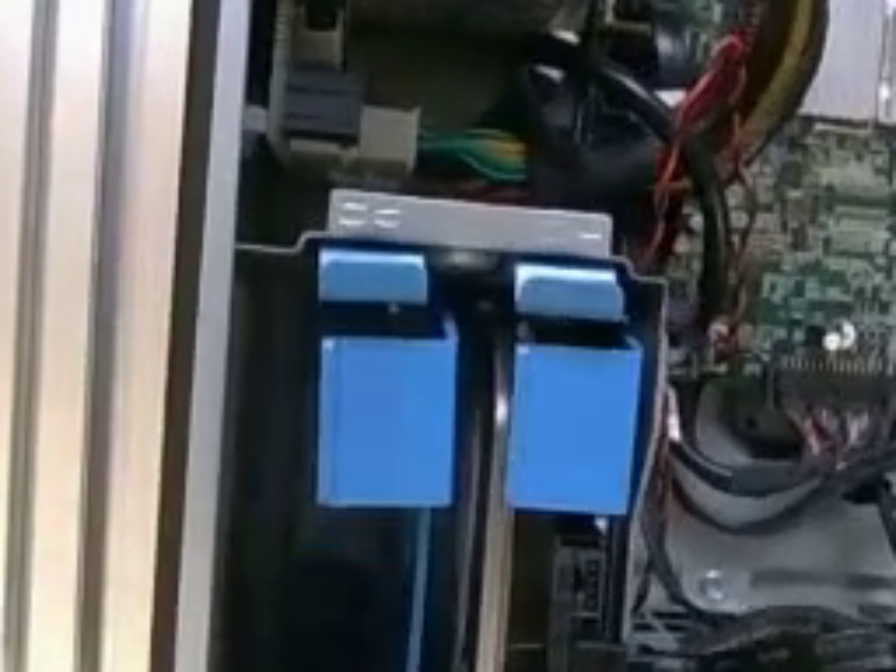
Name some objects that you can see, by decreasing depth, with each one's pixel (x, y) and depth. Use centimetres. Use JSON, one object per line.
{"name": "black cable", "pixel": [775, 477], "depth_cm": 35.7}
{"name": "black cable", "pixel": [701, 169], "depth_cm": 27.9}

